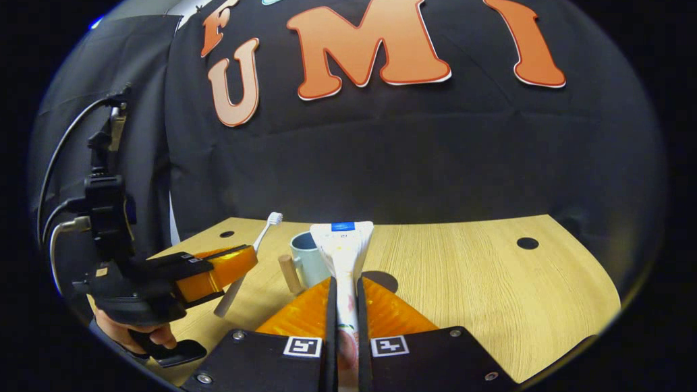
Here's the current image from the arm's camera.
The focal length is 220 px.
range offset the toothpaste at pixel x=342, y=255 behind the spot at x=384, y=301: 40 millimeters.
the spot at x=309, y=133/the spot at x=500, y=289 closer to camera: The spot at x=500, y=289.
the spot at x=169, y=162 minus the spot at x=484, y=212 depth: 206 millimeters.
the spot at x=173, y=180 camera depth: 709 millimeters.
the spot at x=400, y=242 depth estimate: 480 millimeters.
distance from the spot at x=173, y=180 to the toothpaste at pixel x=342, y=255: 948 millimeters.
